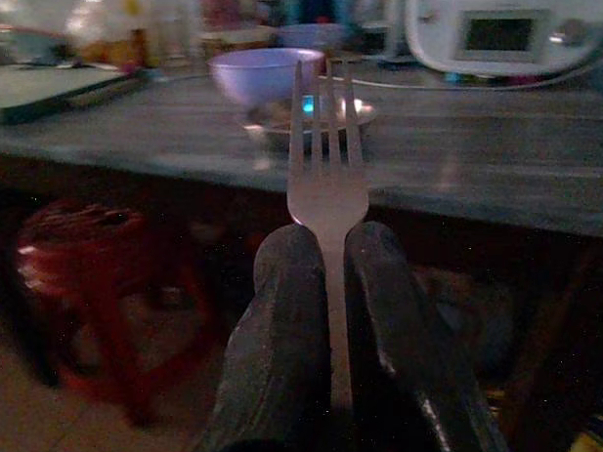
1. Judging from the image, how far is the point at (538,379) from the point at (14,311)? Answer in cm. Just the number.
97.6
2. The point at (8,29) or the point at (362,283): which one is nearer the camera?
point at (362,283)
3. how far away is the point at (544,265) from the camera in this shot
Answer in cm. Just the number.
30.6
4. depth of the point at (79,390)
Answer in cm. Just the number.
86.9
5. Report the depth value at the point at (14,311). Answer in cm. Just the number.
85.4
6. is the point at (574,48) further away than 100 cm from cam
no
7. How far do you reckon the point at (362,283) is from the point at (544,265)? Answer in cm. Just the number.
29.5
